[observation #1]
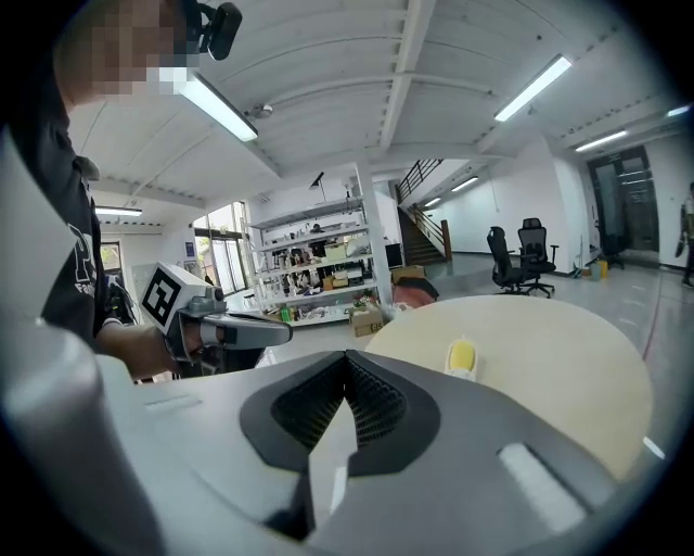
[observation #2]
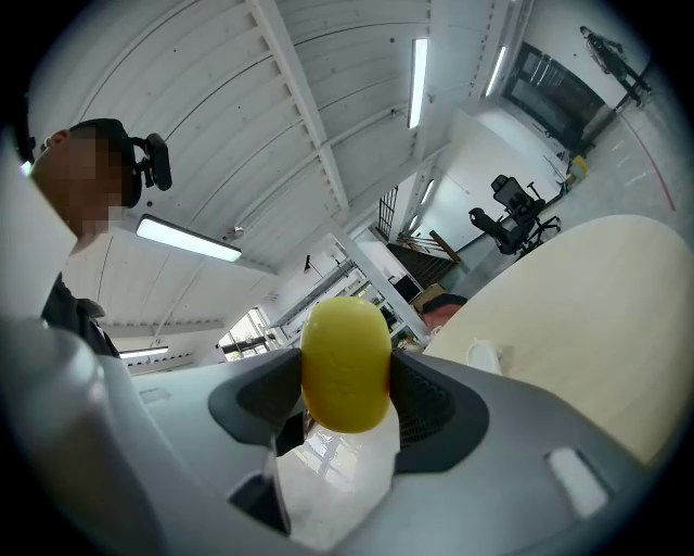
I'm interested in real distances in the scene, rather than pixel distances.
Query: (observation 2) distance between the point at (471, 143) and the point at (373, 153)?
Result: ~248 cm.
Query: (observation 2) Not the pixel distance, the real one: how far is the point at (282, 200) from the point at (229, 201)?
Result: ~70 cm.
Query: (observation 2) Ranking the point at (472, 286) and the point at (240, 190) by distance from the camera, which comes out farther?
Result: The point at (472, 286).
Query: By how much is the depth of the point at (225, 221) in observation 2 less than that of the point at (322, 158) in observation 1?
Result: 84 cm.
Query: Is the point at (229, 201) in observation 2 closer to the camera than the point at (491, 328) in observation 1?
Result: No.
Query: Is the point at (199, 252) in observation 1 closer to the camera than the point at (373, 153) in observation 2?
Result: No.
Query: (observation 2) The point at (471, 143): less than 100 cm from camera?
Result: No.
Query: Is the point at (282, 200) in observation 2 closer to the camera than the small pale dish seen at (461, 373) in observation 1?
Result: No.
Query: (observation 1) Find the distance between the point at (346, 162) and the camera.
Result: ~246 cm.
